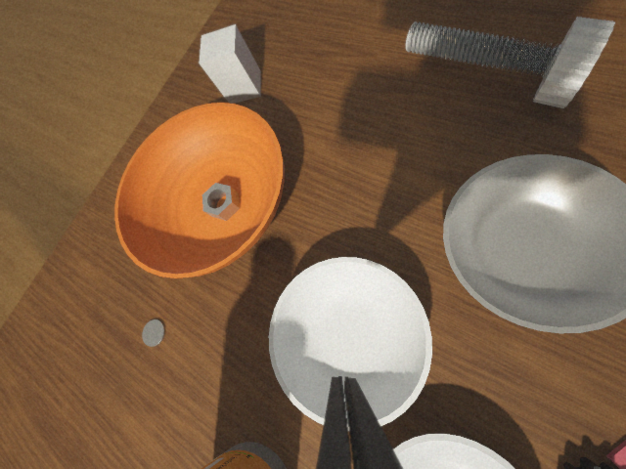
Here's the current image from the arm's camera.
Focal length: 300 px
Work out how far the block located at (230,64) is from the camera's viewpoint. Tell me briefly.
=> The camera sees the block located at (230,64) at a depth of 252 mm.
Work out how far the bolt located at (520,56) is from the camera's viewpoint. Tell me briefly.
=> The camera sees the bolt located at (520,56) at a depth of 199 mm.
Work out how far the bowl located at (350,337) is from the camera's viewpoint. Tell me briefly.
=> The camera sees the bowl located at (350,337) at a depth of 198 mm.
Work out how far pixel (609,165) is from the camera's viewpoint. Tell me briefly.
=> The camera sees pixel (609,165) at a depth of 191 mm.
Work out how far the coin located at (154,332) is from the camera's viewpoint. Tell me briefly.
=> The camera sees the coin located at (154,332) at a depth of 241 mm.
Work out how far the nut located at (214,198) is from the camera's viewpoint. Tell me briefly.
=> The camera sees the nut located at (214,198) at a depth of 254 mm.
